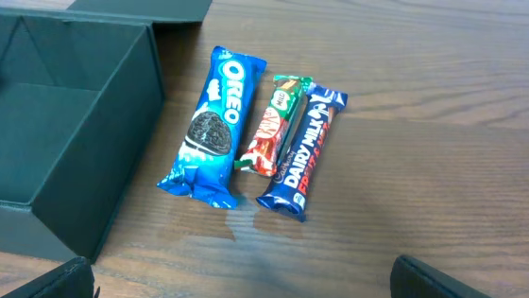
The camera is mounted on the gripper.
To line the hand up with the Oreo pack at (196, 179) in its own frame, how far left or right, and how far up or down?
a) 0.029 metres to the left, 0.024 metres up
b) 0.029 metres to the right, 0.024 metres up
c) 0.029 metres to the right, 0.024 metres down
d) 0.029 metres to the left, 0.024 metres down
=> d)
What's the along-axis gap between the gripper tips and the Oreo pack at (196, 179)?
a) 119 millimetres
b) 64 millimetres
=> a)
